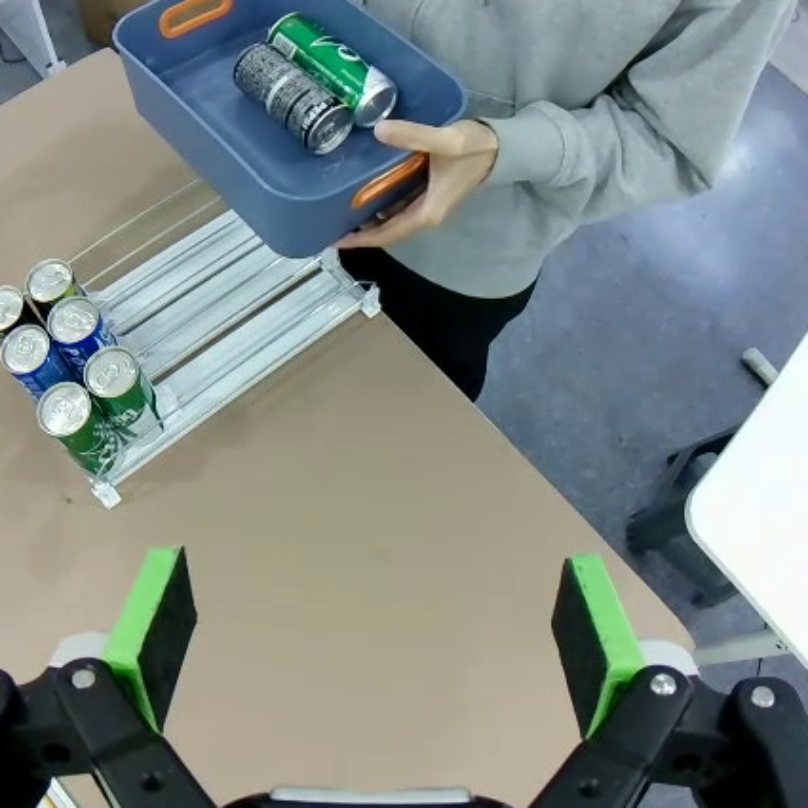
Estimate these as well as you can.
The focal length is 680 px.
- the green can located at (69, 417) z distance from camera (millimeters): 570
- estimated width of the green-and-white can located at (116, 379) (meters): 0.05
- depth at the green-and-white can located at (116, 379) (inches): 23
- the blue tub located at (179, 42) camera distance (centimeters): 59
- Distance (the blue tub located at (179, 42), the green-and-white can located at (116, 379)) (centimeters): 33
